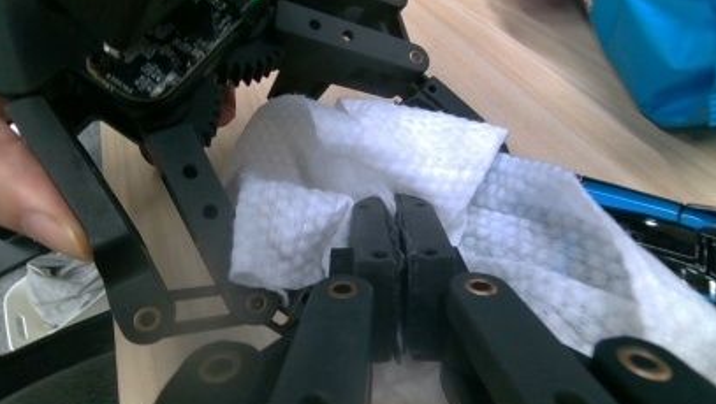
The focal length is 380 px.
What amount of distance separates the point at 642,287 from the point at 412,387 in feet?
0.161

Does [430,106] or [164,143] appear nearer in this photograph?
[164,143]

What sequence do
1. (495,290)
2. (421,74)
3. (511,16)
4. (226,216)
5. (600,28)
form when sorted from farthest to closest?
(511,16), (600,28), (421,74), (226,216), (495,290)

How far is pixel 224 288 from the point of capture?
0.281ft

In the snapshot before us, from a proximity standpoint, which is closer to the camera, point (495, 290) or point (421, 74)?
point (495, 290)

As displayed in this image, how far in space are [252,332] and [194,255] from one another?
0.154 feet

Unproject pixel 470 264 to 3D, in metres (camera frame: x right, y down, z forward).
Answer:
(0.025, 0.014, 0.085)

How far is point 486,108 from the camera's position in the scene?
162 millimetres

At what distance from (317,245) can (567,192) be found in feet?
0.178

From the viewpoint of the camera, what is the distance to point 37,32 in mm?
77

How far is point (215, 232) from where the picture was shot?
85 mm

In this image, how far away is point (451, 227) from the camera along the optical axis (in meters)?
0.089

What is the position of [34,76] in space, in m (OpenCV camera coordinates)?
(-0.065, -0.025, 0.076)

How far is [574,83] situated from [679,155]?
4.8 centimetres

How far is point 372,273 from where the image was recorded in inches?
2.74

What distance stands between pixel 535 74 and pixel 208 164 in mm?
143

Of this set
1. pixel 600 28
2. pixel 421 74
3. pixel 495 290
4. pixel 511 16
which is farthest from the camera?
pixel 511 16

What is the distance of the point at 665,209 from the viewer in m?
0.097

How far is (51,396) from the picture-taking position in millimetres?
224

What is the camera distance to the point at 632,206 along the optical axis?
0.328 feet

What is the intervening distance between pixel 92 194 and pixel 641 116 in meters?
0.176

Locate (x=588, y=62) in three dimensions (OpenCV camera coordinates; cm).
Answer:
(9.8, -6.0, 16.3)
